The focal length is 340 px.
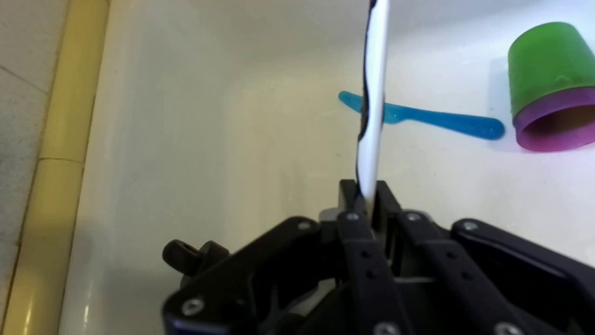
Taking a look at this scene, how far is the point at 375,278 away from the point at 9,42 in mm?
278

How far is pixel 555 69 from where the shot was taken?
0.944 ft

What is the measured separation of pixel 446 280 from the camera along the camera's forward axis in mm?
87

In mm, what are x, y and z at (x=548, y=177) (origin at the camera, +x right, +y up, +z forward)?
(235, -9, 323)

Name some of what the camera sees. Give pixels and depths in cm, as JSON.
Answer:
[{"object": "blue knife", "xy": [441, 119], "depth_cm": 36.4}, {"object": "white utensil", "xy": [374, 70], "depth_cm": 14.2}]

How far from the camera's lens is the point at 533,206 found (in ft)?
1.045

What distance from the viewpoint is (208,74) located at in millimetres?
381

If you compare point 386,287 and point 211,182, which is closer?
point 386,287

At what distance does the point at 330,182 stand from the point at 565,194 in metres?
0.219

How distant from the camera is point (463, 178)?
1.120ft

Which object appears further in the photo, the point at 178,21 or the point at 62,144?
the point at 178,21

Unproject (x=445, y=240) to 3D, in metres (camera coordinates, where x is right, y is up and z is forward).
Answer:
(0.045, -0.022, 0.105)

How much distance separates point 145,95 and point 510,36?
14.91 inches

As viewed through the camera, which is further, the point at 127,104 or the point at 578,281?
the point at 127,104

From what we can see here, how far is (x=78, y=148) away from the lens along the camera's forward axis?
249 mm

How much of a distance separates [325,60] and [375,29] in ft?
0.907

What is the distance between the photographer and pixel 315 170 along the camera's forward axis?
378 mm

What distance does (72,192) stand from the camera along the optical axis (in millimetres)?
239
